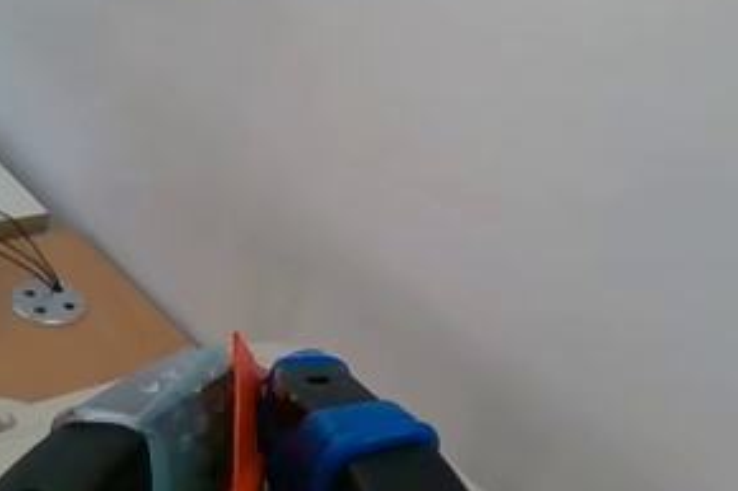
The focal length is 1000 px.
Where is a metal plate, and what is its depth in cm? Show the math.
Position in the image: (36, 301)
Edges: (11, 296), (84, 309)
Span in the image = sqrt((84 - 11)^2 + (309 - 296)^2) = 74 px
Actual span ≈ 7.3 cm
Distance from the camera = focal length * actual span / span in the image = 1000 * 7.3 / 74 = 98.6 cm
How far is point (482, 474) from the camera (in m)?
0.789
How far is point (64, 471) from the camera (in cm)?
9.4
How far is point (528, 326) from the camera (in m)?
0.721
